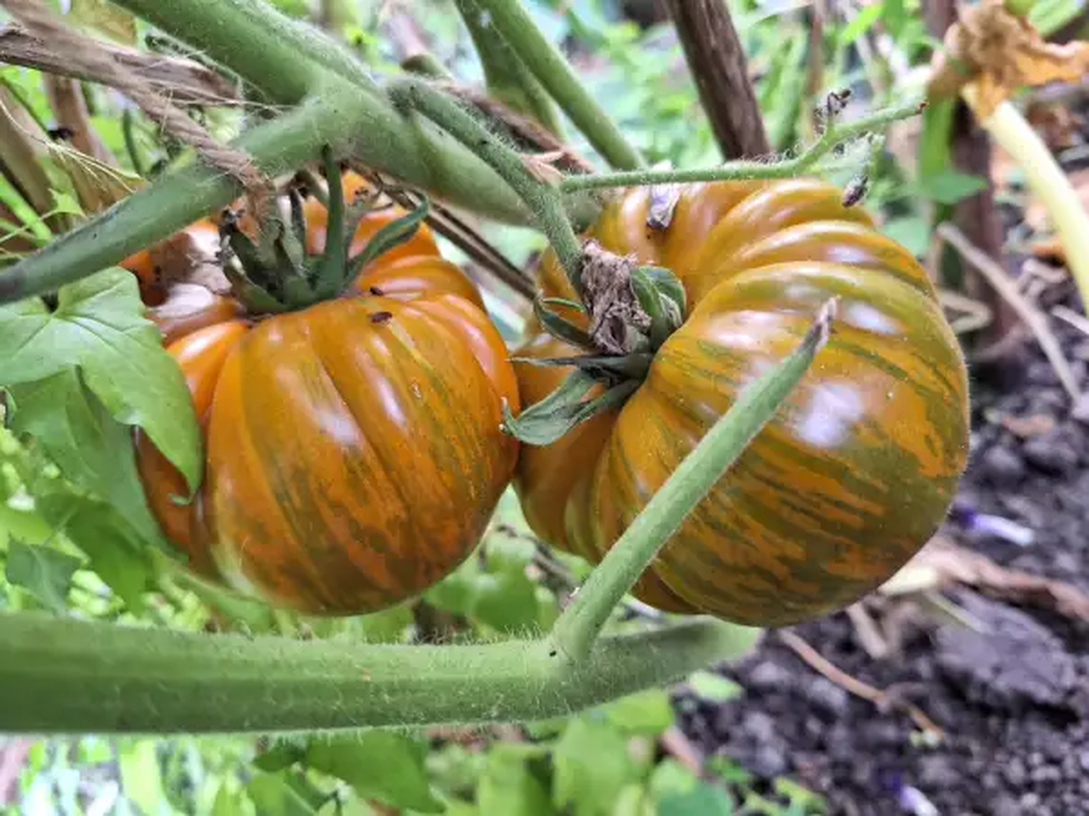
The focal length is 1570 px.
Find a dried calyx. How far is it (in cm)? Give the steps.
Location: (607, 341)
Opposite edges: (534, 443), (652, 267)
Size in pixels = sqrt((652 - 534)^2 + (443 - 267)^2) = 212 px
True size: about 4.2 cm
Depth = focal length * true size / size in pixels = 1570 * 4.2 / 212 = 31.1 cm
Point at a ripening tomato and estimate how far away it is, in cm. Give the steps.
Location: (817, 441)
Opposite edges: (694, 612), (839, 191)
Size in pixels = sqrt((839 - 694)^2 + (612 - 191)^2) = 445 px
True size: about 8.4 cm
Depth = focal length * true size / size in pixels = 1570 * 8.4 / 445 = 29.6 cm
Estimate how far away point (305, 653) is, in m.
0.241
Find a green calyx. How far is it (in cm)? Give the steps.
Location: (289, 260)
Opposite edges: (227, 278), (429, 205)
Size in pixels = sqrt((429 - 227)^2 + (278 - 205)^2) = 215 px
True size: about 4.4 cm
Depth = focal length * true size / size in pixels = 1570 * 4.4 / 215 = 32.1 cm
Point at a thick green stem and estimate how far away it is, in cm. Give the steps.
Location: (683, 497)
Opposite edges: (559, 650), (832, 301)
Size in pixels = sqrt((832 - 559)^2 + (650 - 301)^2) = 443 px
True size: about 7.0 cm
Depth = focal length * true size / size in pixels = 1570 * 7.0 / 443 = 24.8 cm
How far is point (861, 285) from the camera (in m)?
0.295
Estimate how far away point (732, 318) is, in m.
0.299
